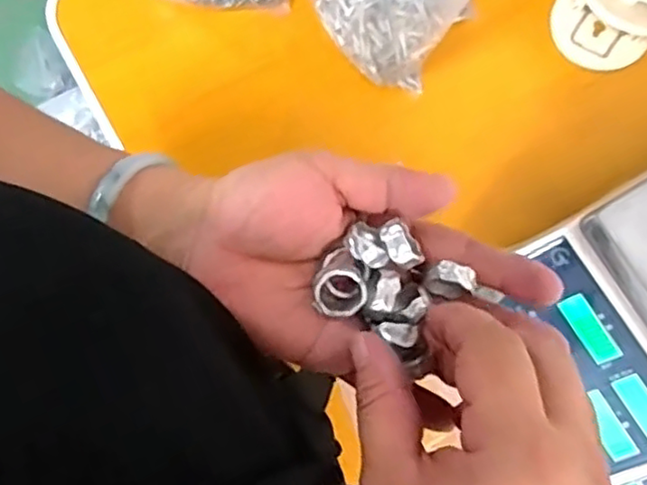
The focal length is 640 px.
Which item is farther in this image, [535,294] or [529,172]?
[529,172]

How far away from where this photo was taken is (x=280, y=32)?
628 millimetres

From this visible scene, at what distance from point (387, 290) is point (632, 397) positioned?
38.9 cm

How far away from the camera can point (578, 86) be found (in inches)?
26.06

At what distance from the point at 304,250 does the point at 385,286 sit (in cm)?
3.4

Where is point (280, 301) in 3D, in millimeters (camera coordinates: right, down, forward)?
(-18, 23, 253)

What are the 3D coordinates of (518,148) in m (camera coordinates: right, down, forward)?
(0.183, -0.092, 0.645)

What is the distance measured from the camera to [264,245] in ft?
0.822

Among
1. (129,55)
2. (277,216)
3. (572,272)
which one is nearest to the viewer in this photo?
(277,216)

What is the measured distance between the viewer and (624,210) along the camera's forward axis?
1.749 feet

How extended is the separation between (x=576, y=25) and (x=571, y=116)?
95mm

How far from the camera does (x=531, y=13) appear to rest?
0.667 metres

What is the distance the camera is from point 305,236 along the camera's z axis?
0.825 feet

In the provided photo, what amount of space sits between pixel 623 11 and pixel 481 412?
568 mm

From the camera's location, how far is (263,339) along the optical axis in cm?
25.5

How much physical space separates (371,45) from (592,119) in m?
0.231

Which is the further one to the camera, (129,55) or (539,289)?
(129,55)

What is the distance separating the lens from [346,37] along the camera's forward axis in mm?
591

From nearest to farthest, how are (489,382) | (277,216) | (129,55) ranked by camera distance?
(489,382) → (277,216) → (129,55)

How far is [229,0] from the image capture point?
1.997 feet

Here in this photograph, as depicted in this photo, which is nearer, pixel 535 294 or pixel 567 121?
pixel 535 294

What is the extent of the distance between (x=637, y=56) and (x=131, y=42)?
50.3cm

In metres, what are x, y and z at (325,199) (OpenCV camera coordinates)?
(0.000, -0.017, 0.252)
